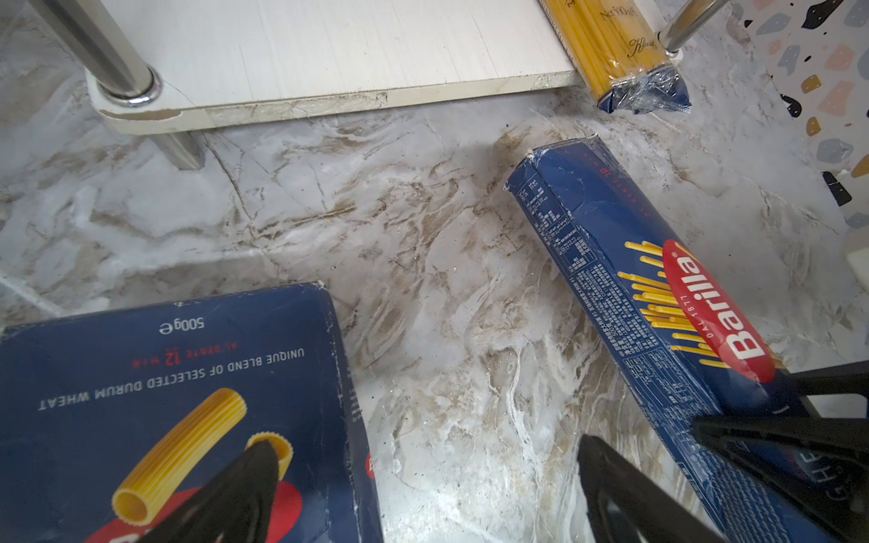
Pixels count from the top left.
Looking at the image, how far left or right of the fingertips is the narrow dark-blue Barilla box at (635, 291) (cm)? Round it. Leave out the unit. Use signs: + is right.
=> 12
How much more forward travel do the fingers need to be level with the wide Barilla box at (164, 376) (cm)? Round it. Leave out the unit.
=> 5
Forward gap along the tool axis between gripper tips and the narrow dark-blue Barilla box at (635, 291) (cm)? Round it. Leave out the unit.
=> 10
Need the left-right offset of the wide Barilla box at (164, 376) wrt the fingertips. [cm] Round it. Leave out the unit. Use signs: + is right.
=> -12
